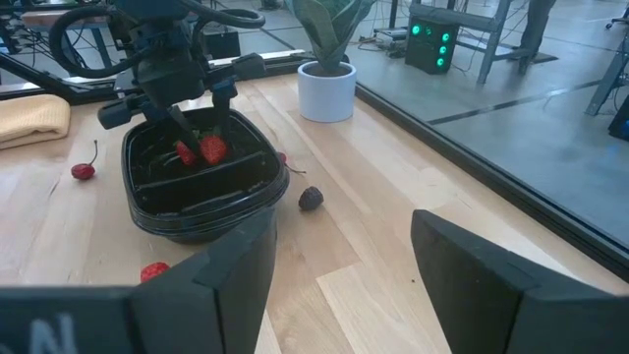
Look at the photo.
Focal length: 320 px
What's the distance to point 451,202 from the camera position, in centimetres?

roughly 36.6 cm

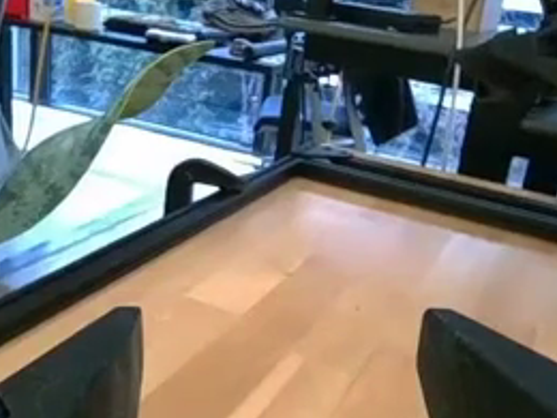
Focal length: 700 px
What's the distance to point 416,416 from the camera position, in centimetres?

roughly 40.5 cm

